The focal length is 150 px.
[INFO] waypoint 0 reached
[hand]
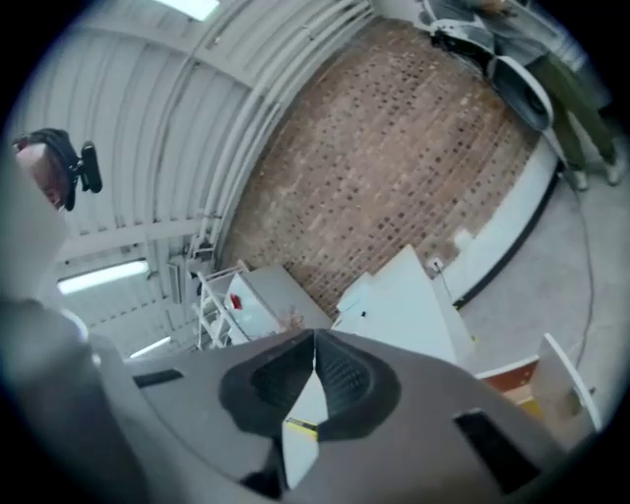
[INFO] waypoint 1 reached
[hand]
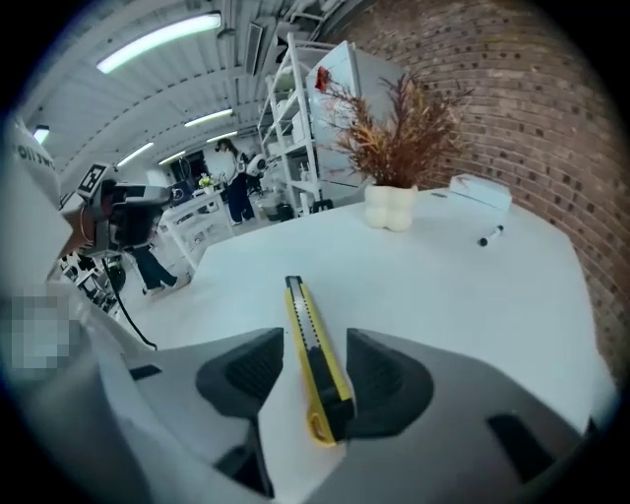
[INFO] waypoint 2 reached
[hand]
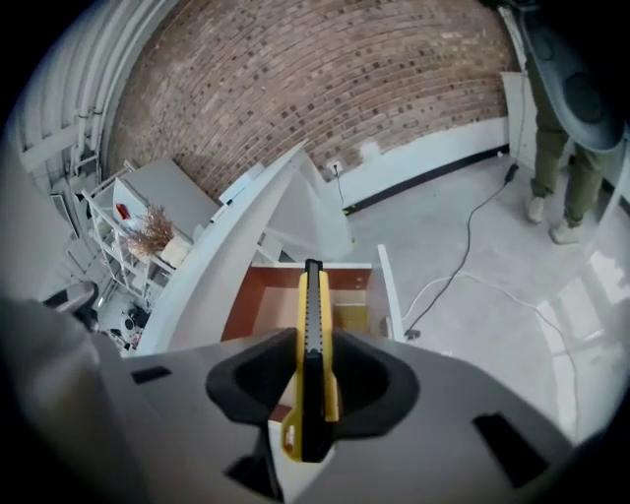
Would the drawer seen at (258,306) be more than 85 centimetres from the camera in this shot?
no
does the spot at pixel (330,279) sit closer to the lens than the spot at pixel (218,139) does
yes
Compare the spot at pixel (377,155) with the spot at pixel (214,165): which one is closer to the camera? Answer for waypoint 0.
the spot at pixel (377,155)
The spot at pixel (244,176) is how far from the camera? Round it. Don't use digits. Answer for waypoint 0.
one hundred sixty-seven centimetres
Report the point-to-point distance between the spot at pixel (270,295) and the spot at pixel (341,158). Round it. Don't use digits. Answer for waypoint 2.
one hundred thirteen centimetres
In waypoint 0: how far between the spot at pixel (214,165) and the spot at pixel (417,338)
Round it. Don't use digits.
two hundred thirty-nine centimetres
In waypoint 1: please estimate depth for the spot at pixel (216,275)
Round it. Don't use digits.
twenty-three centimetres
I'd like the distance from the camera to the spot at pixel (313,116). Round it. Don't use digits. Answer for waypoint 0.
one hundred eighteen centimetres
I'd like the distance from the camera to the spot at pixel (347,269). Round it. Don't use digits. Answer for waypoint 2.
thirty-one centimetres
